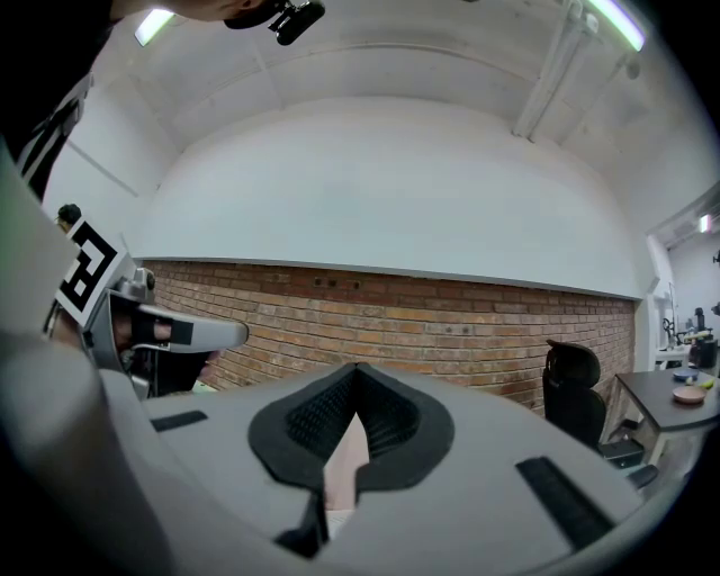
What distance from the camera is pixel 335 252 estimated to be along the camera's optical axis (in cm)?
69.5

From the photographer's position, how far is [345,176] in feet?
2.61

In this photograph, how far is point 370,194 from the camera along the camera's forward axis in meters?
0.75

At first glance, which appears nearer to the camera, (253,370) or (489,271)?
(489,271)

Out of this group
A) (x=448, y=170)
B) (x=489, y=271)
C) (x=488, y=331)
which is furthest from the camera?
(x=448, y=170)

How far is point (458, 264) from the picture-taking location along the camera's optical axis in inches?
25.03

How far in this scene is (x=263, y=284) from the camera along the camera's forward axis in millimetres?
842

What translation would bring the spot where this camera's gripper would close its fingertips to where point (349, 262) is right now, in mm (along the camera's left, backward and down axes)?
(34, -573, -131)

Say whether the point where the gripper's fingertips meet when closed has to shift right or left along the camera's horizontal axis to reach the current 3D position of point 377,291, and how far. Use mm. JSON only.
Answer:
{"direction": "right", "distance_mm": 91}

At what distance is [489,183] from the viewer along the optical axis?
0.72m

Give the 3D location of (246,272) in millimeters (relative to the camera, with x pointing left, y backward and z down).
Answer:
(644, -870, -53)

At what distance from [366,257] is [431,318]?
15.89 inches

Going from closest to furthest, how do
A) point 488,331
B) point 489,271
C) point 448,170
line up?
1. point 489,271
2. point 488,331
3. point 448,170

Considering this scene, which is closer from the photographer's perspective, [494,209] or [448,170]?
[494,209]

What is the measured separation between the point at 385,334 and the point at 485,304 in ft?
1.68

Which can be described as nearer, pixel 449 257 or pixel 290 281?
pixel 449 257

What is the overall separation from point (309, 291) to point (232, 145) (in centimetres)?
158.0

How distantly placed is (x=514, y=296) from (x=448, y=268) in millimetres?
471

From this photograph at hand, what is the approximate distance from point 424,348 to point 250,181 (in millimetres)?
1355

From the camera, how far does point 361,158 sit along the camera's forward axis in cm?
82.1

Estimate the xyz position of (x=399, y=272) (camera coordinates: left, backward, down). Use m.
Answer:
(-0.170, -0.697, -0.039)

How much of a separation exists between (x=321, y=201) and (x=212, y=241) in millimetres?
687

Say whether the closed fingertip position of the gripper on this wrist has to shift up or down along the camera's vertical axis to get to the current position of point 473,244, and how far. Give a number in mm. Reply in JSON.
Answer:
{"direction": "up", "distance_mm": 216}

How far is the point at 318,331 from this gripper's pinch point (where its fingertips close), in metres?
0.70

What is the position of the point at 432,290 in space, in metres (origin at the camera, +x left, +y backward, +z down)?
(-0.341, -0.754, 0.041)

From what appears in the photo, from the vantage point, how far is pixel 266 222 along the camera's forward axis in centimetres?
77.1

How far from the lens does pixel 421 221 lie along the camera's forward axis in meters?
0.70
